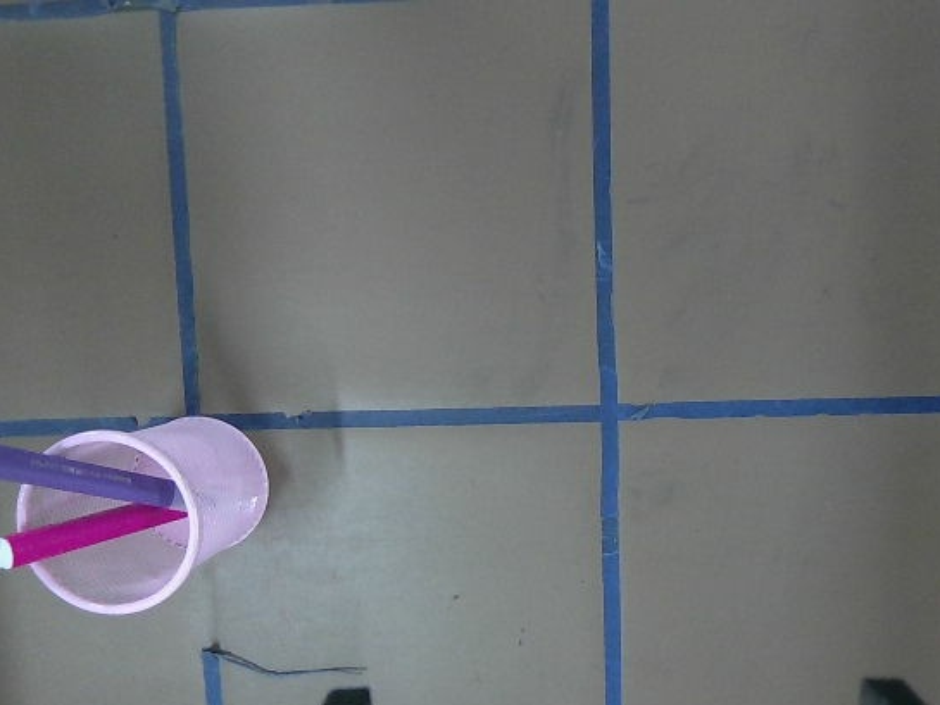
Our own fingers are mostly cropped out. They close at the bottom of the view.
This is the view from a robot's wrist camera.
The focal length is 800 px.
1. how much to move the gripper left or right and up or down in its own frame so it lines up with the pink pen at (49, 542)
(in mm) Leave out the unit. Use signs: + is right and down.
-251, 28
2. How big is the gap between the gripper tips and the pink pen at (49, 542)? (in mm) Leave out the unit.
333
